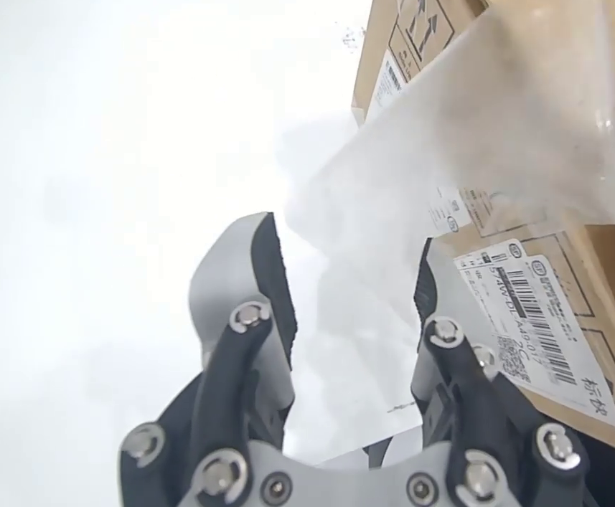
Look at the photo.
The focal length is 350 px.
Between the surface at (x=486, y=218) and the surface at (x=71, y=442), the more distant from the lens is the surface at (x=71, y=442).
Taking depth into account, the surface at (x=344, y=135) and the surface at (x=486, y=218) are 15.8 centimetres apart.
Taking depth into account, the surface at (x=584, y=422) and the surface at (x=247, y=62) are 32.2 centimetres apart.
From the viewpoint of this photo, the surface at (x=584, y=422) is 13.9 centimetres away.
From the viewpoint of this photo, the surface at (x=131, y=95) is 27.5 centimetres away.
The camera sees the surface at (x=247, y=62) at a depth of 27.8 centimetres.
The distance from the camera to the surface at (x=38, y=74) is 27.6 centimetres.
